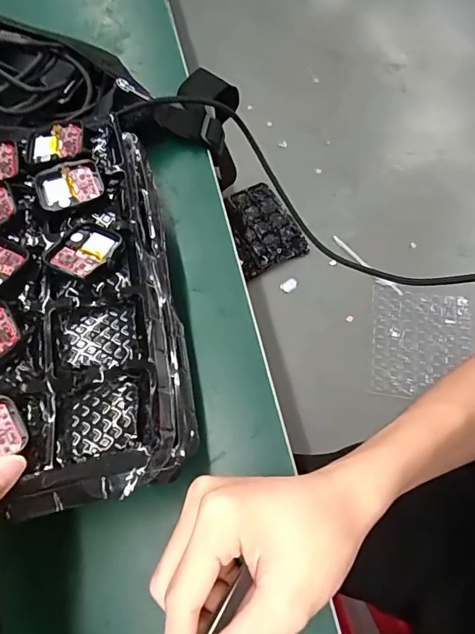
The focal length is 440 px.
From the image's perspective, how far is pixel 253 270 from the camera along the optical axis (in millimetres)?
1201

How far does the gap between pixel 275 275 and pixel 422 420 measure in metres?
0.881

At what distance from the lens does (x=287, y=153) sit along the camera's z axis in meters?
1.384

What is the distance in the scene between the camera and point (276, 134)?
1.393m

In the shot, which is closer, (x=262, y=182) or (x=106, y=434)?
(x=106, y=434)

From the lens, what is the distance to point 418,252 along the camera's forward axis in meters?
1.199

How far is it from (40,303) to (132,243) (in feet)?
0.223

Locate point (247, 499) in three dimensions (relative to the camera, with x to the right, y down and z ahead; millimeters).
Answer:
(5, 97, 237)

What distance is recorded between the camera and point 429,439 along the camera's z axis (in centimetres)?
30.3

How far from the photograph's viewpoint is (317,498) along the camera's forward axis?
25.4 cm

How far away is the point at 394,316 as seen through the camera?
1.124m

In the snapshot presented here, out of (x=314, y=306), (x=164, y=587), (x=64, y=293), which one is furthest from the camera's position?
(x=314, y=306)

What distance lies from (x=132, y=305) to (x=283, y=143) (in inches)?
49.05

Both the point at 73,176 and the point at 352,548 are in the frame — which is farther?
the point at 73,176

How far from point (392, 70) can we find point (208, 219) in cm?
136.4

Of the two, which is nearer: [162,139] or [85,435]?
[85,435]

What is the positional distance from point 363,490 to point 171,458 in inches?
4.65

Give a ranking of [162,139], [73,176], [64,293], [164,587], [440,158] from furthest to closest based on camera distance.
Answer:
1. [440,158]
2. [162,139]
3. [73,176]
4. [64,293]
5. [164,587]

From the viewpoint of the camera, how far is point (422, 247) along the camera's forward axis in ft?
3.923

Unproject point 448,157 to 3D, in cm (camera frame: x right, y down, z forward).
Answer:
(61.7, -46.7, 129.2)

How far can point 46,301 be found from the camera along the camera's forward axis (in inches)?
10.69

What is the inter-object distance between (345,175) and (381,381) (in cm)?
60.4

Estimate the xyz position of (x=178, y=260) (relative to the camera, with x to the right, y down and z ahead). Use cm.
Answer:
(-5.1, -5.0, 38.9)
